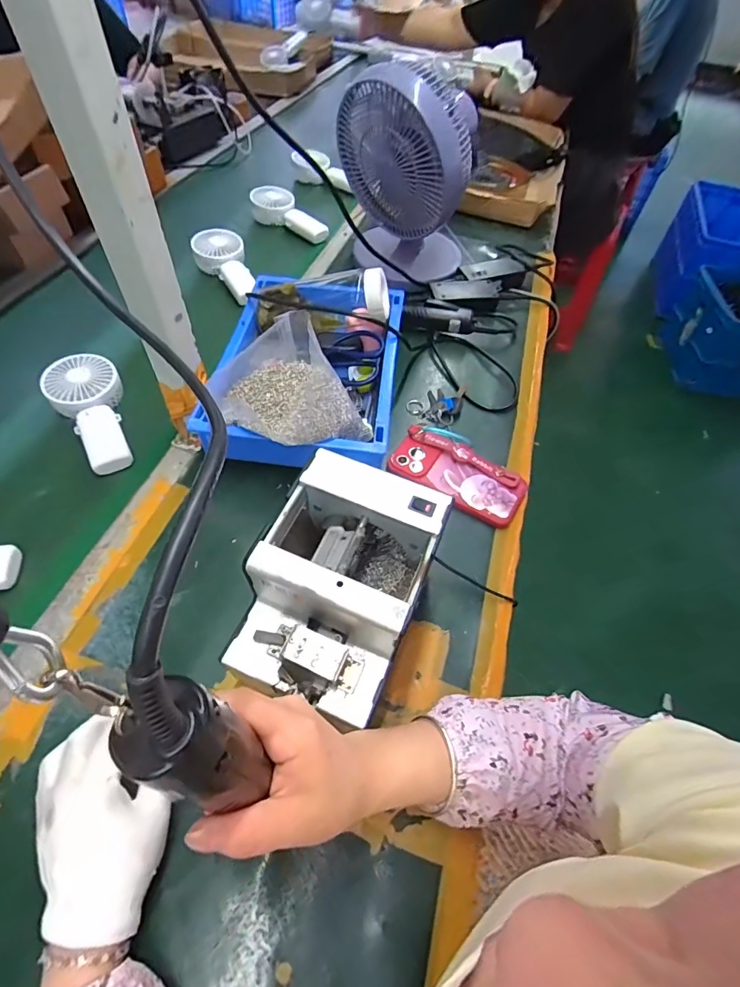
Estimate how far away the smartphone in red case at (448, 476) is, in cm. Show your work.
Opposite edges: (399, 444), (518, 510)
Actual size ~ 16.8 cm
Apparent size = sqrt((518 - 399)**2 + (510 - 444)**2) = 136 px
Focal length ~ 450 px
Distance = focal length * actual size / apparent size = 450 * 16.8 / 136 = 55.6 cm
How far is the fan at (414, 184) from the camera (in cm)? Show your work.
Opposite edges: (406, 61), (406, 284)
Actual size ~ 35.8 cm
Apparent size = 284 - 61 = 223 px
Distance = focal length * actual size / apparent size = 450 * 35.8 / 223 = 72.2 cm
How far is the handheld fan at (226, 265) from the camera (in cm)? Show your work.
Opposite edges: (194, 234), (254, 287)
Actual size ~ 13.8 cm
Apparent size = sqrt((254 - 194)**2 + (287 - 234)**2) = 80 px
Distance = focal length * actual size / apparent size = 450 * 13.8 / 80 = 77.6 cm
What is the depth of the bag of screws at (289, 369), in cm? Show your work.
Opposite edges: (289, 311), (360, 441)
Actual size ~ 16.0 cm
Apparent size = sqrt((360 - 289)**2 + (441 - 311)**2) = 148 px
Distance = focal length * actual size / apparent size = 450 * 16.0 / 148 = 48.6 cm
